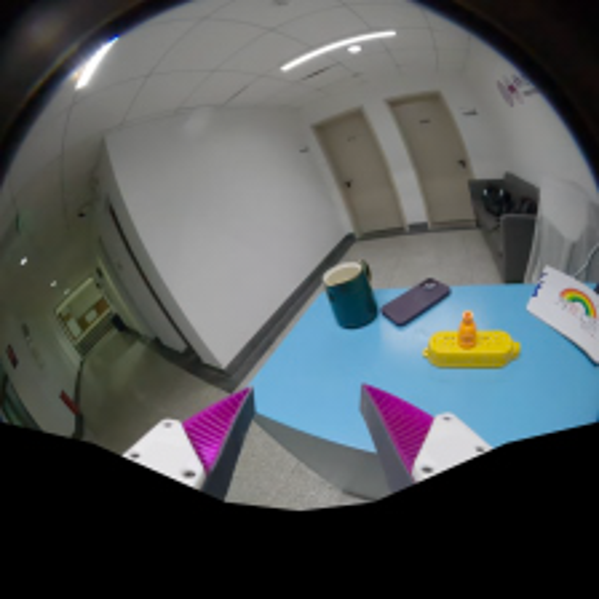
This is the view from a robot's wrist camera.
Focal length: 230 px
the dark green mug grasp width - 88 mm
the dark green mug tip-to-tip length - 141 mm
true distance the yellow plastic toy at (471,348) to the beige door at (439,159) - 3476 mm
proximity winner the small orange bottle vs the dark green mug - the small orange bottle
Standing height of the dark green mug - 112 mm
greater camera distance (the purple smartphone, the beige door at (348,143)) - the beige door
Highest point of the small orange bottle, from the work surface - 81 mm
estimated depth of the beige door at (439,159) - 2438 mm
